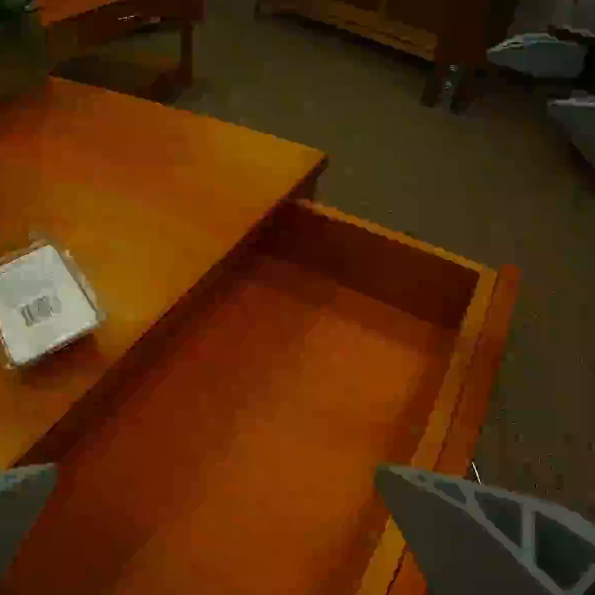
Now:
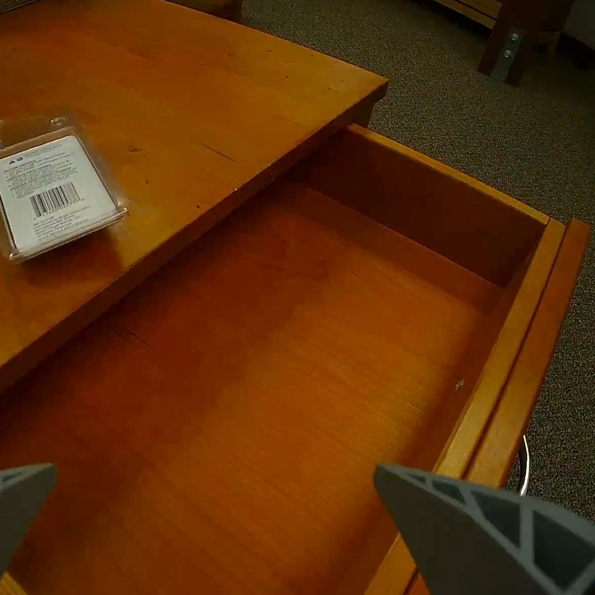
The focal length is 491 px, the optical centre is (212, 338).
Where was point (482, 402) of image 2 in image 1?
[431, 447]
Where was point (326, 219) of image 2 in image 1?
[285, 284]
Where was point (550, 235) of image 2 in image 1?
[484, 282]
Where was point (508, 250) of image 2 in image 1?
[448, 299]
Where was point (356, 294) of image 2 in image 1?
[319, 352]
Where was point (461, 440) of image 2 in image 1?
hidden
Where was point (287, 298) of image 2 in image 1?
[257, 363]
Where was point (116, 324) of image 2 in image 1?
[105, 404]
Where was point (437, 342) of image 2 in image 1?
[395, 388]
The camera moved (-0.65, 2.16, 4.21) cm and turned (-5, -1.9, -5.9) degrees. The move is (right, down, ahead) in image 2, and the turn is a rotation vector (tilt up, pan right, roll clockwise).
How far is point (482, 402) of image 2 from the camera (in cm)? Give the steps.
Same point in image 1: (431, 447)
Lens distortion: too large to triangulate
Estimated depth ≈ 25.9 cm
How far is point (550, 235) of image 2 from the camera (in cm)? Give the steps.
Same point in image 1: (484, 282)
Lens distortion: too large to triangulate
Estimated depth ≈ 35.5 cm
